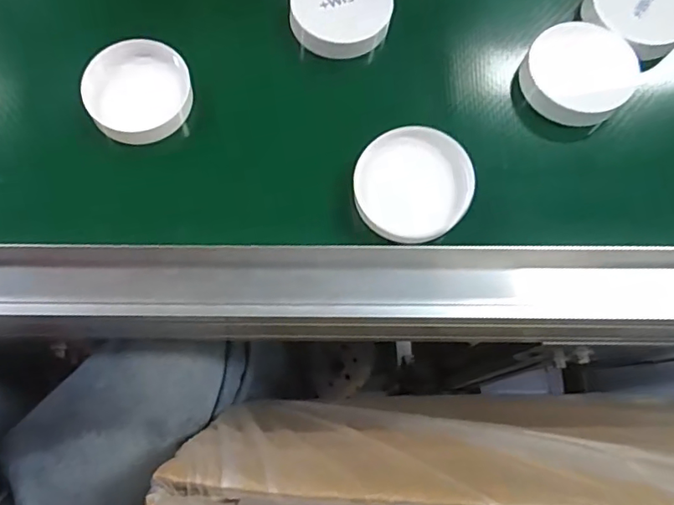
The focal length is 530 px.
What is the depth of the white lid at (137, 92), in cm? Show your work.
Endpoints: (80, 94), (194, 94)
Real size: about 8.3 cm
Size in pixels = 194 - 80 = 114 px
Distance = focal length * real size / size in pixels = 530 * 8.3 / 114 = 38.6 cm
